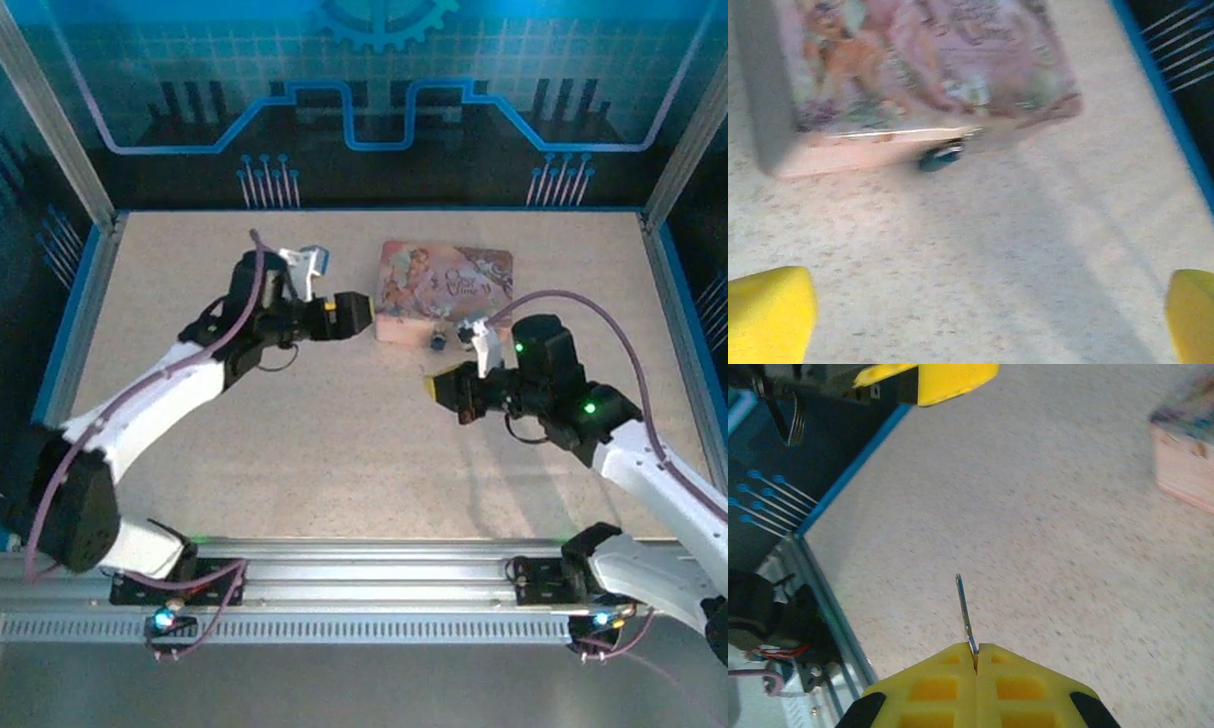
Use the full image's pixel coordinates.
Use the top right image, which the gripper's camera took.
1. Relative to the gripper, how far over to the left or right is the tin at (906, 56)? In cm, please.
left: 5.4
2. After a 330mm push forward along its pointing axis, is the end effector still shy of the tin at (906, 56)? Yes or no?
No.
